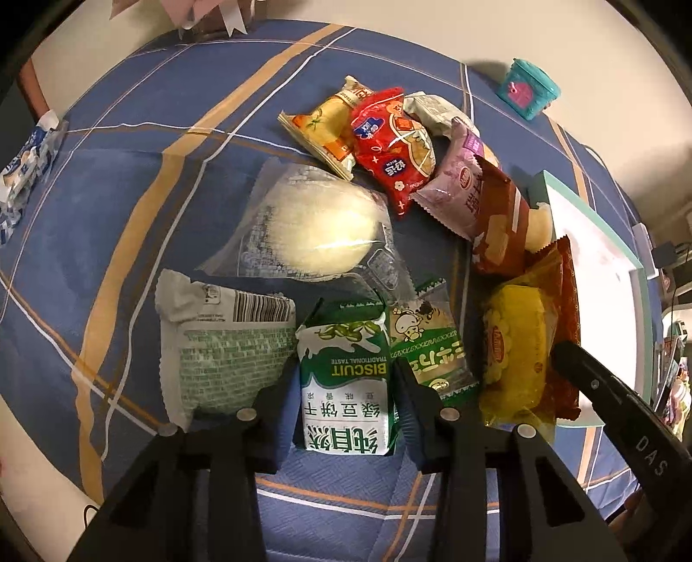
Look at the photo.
The camera depth at the surface at 350,331 is 0.11 m.
Between the surface at 197,198 and the green-and-white foil biscuit packet at 346,385, the one closer to the camera is the green-and-white foil biscuit packet at 346,385.
Of the two, the surface at 517,208 and the surface at 257,245, the one nearest the camera is the surface at 257,245.
The surface at 440,191 has a depth from the camera of 0.15 m.
Looking through the camera, the surface at 523,267 is about 0.16 m away.
